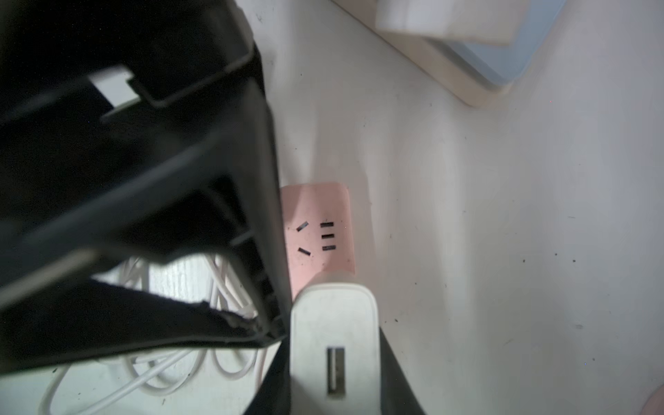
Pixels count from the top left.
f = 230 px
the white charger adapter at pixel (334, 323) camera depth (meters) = 0.063
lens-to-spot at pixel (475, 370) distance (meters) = 0.167
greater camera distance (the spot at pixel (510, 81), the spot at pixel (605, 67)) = spot at pixel (605, 67)
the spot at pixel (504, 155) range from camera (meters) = 0.169
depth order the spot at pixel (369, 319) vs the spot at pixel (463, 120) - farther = spot at pixel (463, 120)
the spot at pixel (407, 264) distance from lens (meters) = 0.162
